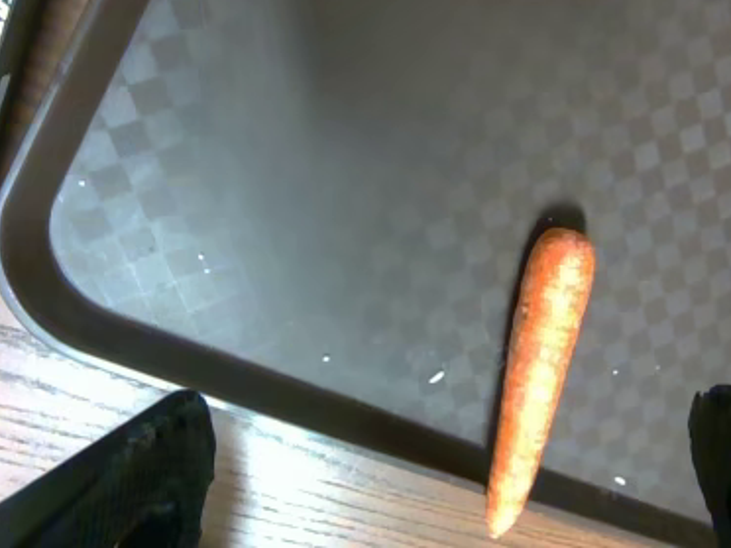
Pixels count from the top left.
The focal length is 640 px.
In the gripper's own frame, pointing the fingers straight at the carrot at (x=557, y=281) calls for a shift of 0.043 m to the right and 0.077 m down.
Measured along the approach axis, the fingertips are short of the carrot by 0.152 m.
